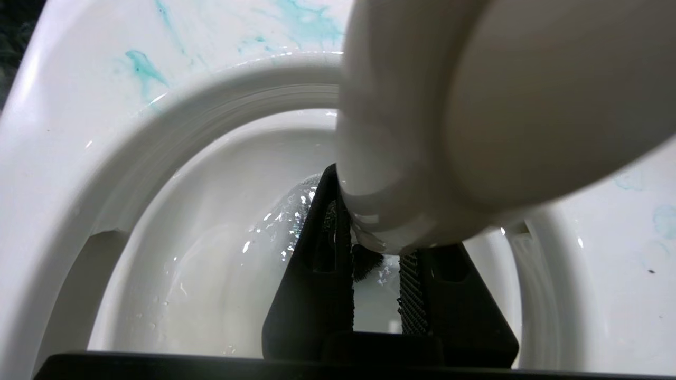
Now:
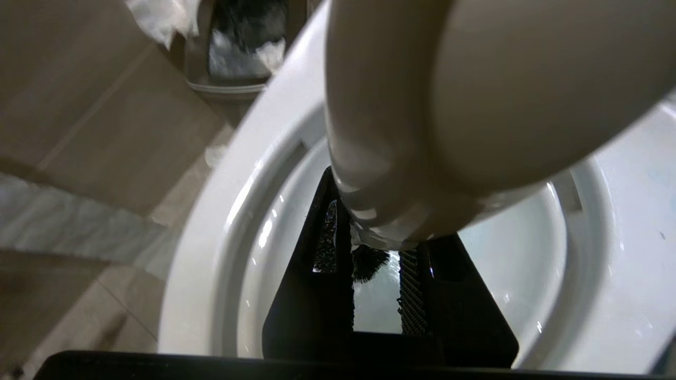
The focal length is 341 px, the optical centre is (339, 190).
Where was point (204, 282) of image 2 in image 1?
out of view
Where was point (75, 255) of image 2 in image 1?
out of view
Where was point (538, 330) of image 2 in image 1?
out of view
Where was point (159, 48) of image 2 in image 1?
out of view
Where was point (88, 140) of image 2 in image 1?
out of view
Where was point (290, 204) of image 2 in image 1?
[123, 322]
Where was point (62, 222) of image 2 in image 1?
out of view
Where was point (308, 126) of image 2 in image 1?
[87, 220]
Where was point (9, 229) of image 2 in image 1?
out of view
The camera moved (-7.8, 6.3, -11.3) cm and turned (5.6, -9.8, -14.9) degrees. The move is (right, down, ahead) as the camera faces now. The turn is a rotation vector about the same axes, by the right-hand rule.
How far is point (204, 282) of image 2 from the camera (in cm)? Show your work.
Same point in image 1: out of view, so can't triangulate
Estimated depth ≈ 27.7 cm
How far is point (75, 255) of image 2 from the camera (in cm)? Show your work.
Same point in image 1: out of view, so can't triangulate
Estimated depth ≈ 49.3 cm
